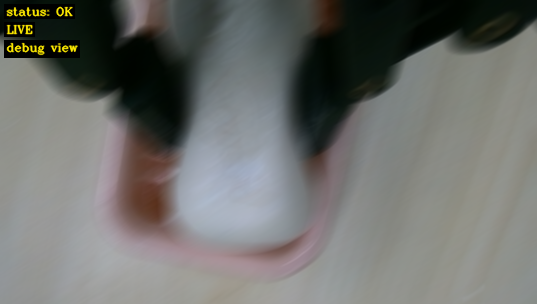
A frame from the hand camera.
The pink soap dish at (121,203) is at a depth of 0.10m.
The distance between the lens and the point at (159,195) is 0.11m.
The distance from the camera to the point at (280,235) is 0.08m.
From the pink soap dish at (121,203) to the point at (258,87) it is 0.07m.
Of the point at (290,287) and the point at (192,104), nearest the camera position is the point at (192,104).
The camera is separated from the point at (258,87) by 0.07m.
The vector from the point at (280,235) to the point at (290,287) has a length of 0.07m.
